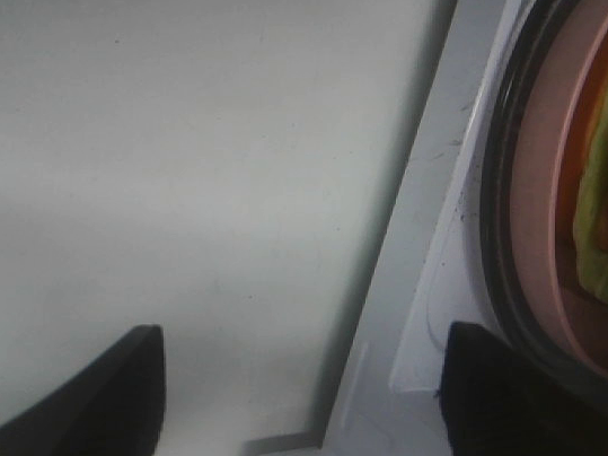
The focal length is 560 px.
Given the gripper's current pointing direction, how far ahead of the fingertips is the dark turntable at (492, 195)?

4.7 in.

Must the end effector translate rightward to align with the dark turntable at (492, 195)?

Yes.

